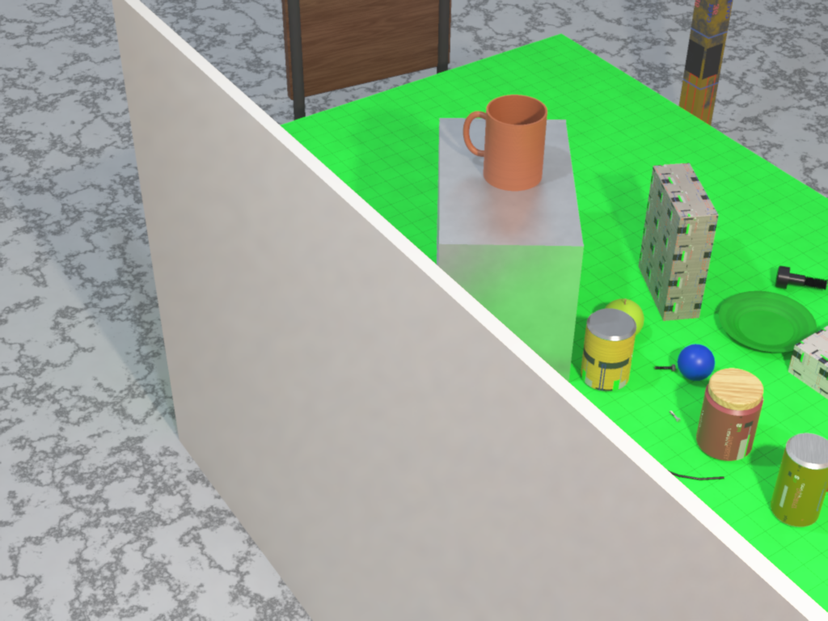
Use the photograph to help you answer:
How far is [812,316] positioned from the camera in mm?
2080

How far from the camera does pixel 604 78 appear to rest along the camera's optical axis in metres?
2.719

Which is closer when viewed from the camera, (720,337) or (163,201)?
(720,337)

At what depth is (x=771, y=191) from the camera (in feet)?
7.848

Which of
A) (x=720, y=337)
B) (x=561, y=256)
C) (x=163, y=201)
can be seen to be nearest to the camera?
(x=561, y=256)

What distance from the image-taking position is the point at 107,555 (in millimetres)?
2642

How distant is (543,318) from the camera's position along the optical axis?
6.243 feet

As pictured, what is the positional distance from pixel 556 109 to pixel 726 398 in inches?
39.15

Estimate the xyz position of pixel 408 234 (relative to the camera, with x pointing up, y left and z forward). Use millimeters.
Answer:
(134, 9, 2278)

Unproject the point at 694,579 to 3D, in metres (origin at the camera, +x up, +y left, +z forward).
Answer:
(-0.276, -0.289, 1.325)

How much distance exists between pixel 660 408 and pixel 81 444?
4.834ft

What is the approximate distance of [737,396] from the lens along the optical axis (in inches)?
70.47

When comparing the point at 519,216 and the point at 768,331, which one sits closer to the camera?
the point at 519,216

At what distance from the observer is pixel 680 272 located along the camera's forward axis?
2037 mm

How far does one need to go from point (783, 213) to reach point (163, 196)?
1.130m

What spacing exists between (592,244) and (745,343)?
35.3 centimetres

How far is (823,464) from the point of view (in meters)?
1.682
